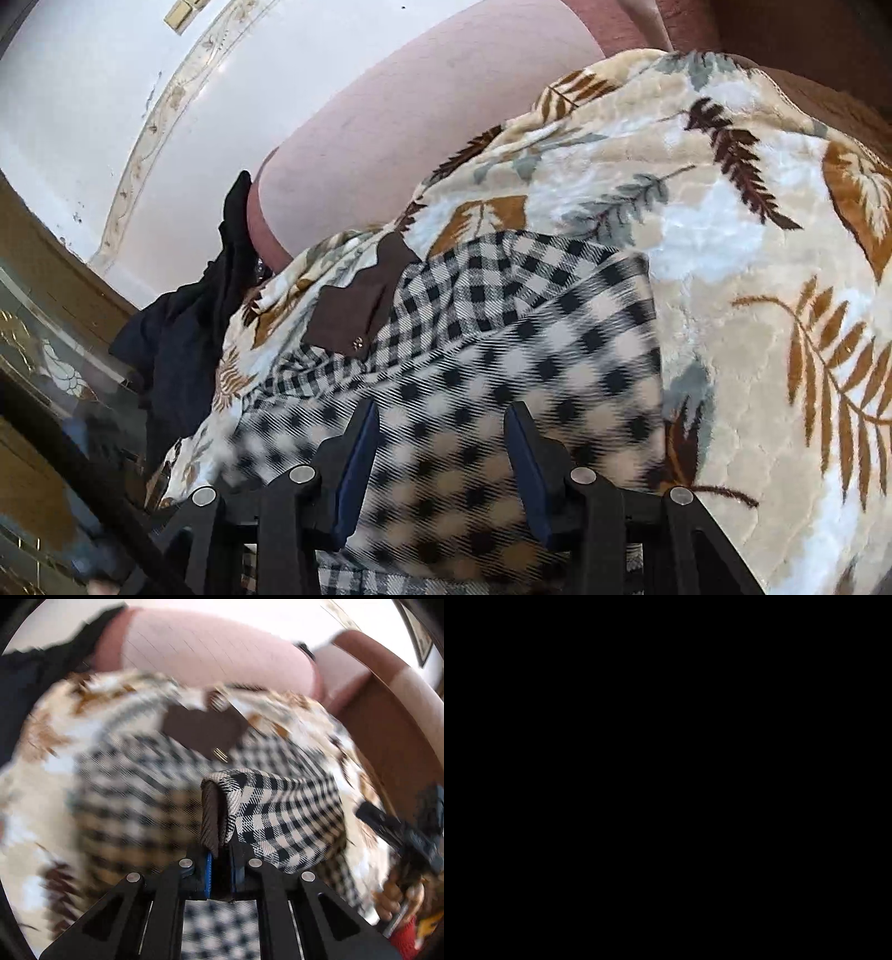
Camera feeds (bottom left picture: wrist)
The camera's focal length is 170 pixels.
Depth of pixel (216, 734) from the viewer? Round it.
29cm or so.
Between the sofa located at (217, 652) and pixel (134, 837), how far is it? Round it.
It comes to 46cm.
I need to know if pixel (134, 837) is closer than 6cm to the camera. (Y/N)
N
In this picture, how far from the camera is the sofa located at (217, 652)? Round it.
35cm, roughly.
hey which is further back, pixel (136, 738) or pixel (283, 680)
Pixel (283, 680) is the more distant one.
